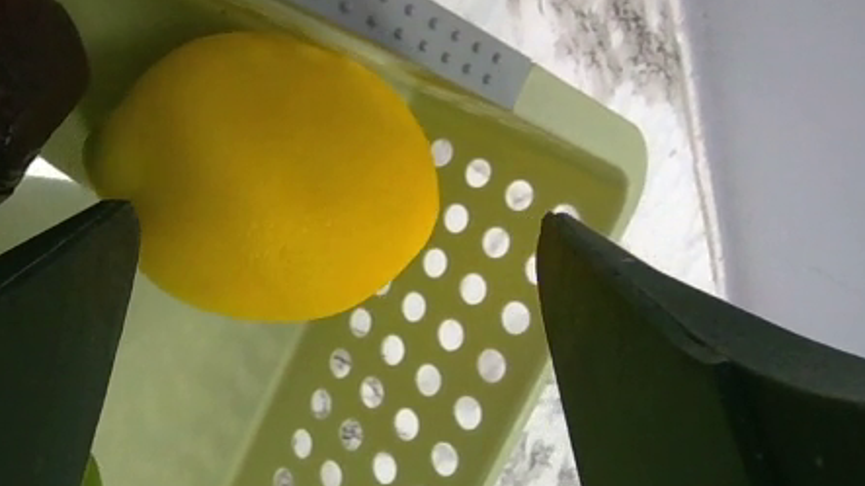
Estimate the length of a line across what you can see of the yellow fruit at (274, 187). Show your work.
Physical span: about 6.8 cm
Edges: (193, 43), (343, 310)
Span in the image = sqrt((343 - 193)^2 + (310 - 43)^2) = 306 px
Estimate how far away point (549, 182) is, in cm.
20.7
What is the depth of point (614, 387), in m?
0.10
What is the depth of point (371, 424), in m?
0.23
